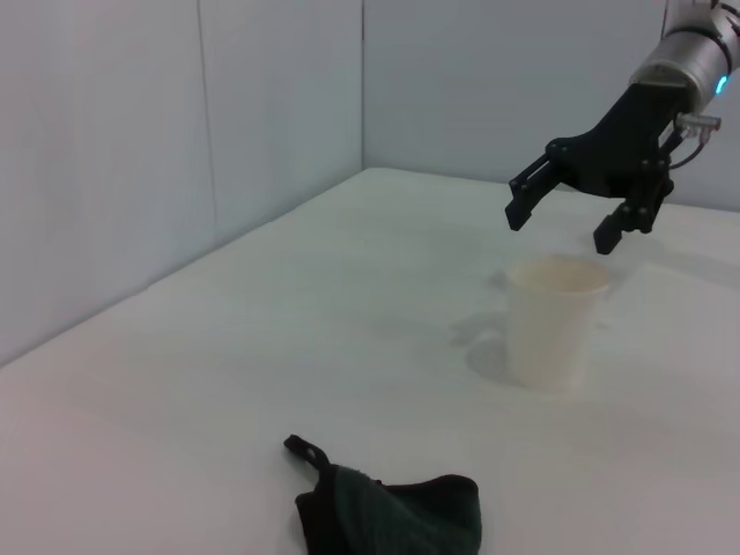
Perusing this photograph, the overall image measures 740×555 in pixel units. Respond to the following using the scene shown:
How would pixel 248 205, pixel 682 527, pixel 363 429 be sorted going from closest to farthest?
1. pixel 682 527
2. pixel 363 429
3. pixel 248 205

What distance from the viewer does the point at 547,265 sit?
0.509 meters

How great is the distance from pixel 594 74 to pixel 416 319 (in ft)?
1.636

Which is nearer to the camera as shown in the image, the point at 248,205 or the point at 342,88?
the point at 248,205

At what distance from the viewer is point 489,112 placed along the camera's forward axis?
0.967 meters

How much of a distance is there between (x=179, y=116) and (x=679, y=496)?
507 mm

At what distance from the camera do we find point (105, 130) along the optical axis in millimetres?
572

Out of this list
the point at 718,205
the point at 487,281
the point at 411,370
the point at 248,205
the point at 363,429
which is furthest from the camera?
the point at 718,205

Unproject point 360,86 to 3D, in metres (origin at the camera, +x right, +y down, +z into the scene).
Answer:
(-0.003, -0.277, 1.005)

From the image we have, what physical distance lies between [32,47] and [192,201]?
21.8 cm

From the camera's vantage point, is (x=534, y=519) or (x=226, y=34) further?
(x=226, y=34)

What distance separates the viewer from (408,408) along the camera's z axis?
0.465 metres

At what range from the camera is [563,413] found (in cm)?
46.8

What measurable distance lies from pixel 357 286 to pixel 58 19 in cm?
31.8

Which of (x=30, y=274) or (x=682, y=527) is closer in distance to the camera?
(x=682, y=527)

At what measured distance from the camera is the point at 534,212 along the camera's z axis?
869 millimetres

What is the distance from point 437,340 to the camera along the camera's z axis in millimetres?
553

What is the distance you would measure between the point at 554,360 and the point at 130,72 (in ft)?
1.339

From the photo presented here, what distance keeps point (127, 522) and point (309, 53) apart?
636 millimetres

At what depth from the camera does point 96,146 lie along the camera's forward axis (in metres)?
0.565

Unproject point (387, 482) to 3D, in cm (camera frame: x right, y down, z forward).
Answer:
(1.4, 11.4, 39.7)

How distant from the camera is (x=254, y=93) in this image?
75.9cm

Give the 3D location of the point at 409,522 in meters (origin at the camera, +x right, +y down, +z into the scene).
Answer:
(0.024, 0.123, 0.359)
